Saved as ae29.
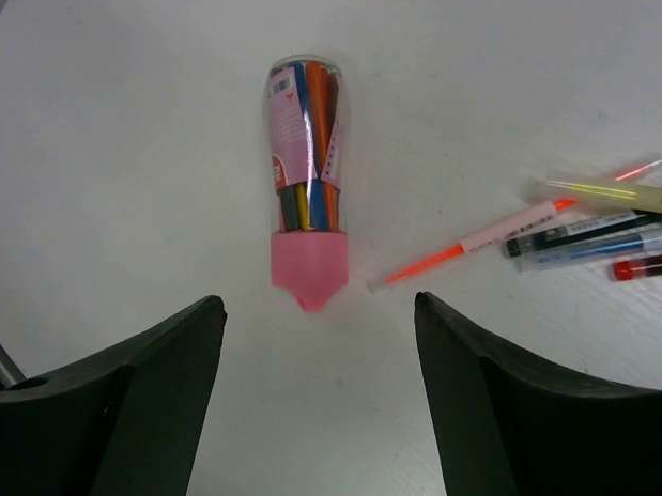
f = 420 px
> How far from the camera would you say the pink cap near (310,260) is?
roughly 21.2 cm
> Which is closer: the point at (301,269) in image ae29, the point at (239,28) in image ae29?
the point at (301,269) in image ae29
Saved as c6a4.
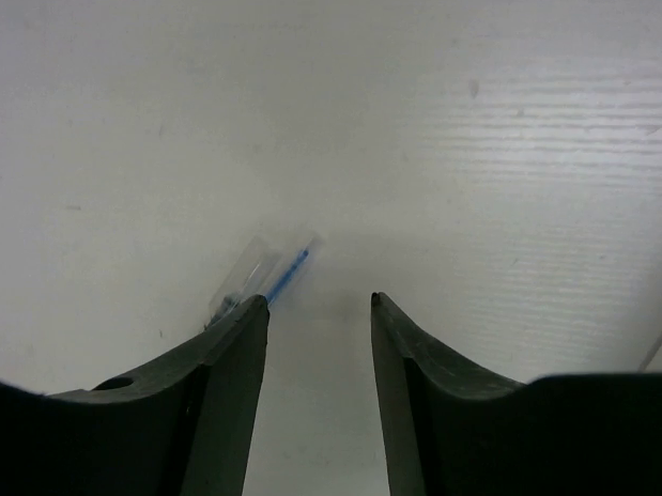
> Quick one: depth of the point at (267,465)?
roughly 20.4 cm
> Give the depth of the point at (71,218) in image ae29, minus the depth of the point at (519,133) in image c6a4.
15.6 cm
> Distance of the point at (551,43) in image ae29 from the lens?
roughly 21.9 cm
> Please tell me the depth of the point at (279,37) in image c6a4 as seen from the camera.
roughly 18.6 cm
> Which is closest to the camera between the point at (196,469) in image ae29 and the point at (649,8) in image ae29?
the point at (649,8) in image ae29
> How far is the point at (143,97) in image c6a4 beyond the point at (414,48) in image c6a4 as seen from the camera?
roughly 3.4 cm
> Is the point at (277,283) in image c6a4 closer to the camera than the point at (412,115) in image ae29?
yes
